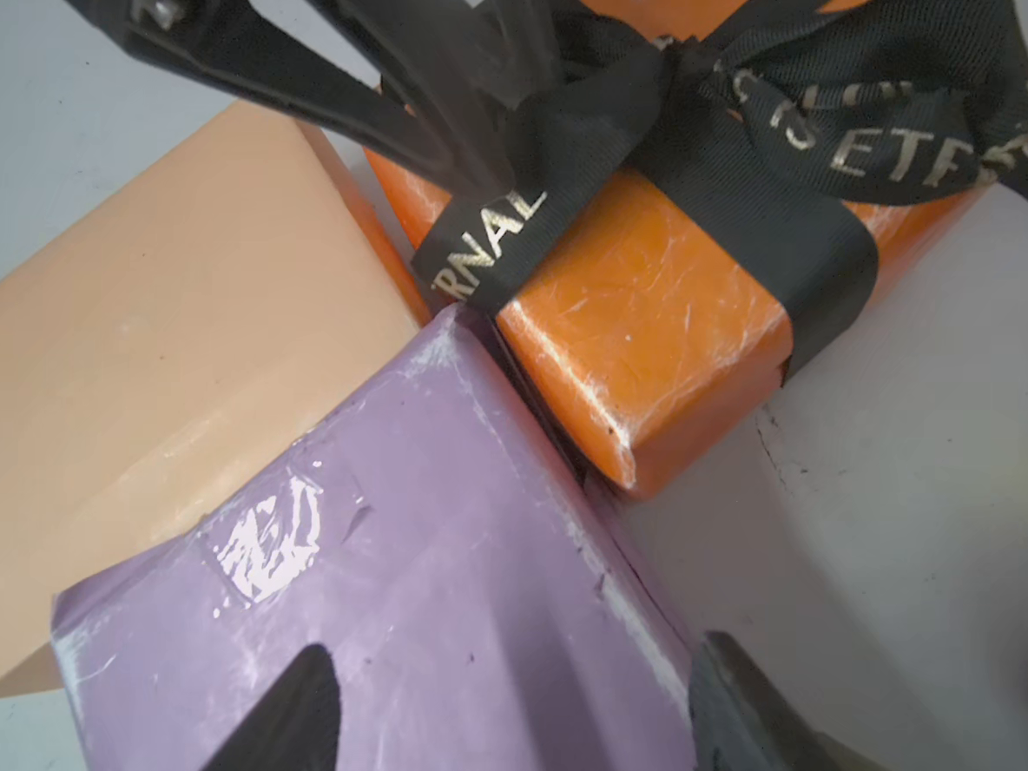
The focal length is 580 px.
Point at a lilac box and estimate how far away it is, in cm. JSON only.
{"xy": [420, 545], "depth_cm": 14.4}
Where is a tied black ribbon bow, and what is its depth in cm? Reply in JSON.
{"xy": [878, 104], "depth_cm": 14.0}
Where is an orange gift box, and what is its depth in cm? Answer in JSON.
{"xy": [652, 339], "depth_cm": 14.8}
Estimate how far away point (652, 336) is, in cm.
14.8
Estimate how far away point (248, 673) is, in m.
0.143
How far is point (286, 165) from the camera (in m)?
0.203
